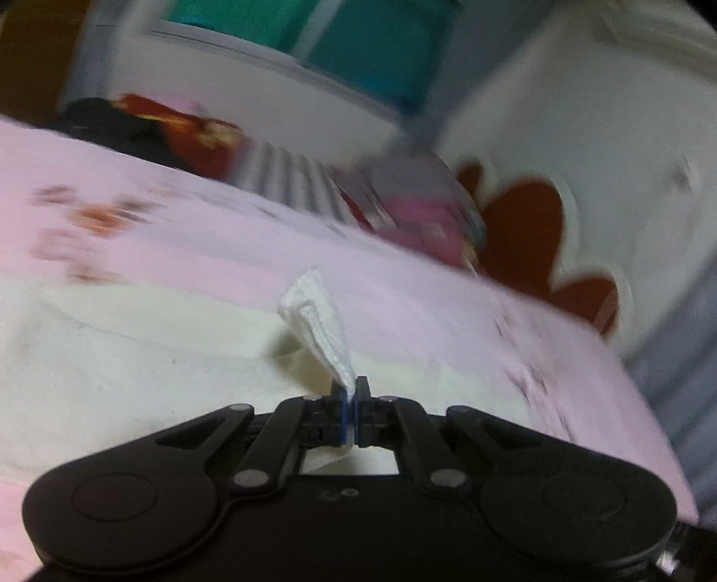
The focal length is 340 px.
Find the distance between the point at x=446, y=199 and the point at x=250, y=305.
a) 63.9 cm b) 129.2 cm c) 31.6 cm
b)
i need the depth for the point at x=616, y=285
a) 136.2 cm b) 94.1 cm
b)
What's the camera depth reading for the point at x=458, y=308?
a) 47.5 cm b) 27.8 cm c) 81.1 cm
a)
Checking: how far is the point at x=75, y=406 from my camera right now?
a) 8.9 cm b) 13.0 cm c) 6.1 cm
b)
